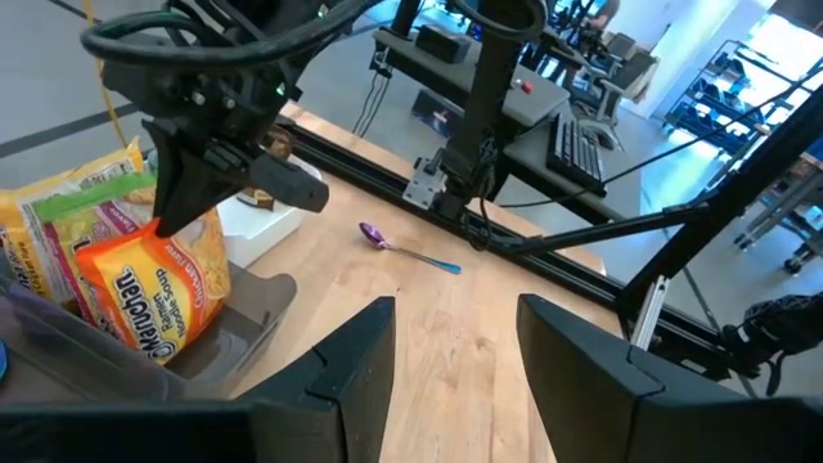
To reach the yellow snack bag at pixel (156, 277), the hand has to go left.
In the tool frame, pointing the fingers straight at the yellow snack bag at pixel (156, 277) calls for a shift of 8 in to the left and 3 in down.
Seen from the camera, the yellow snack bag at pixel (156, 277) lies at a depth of 12 in.
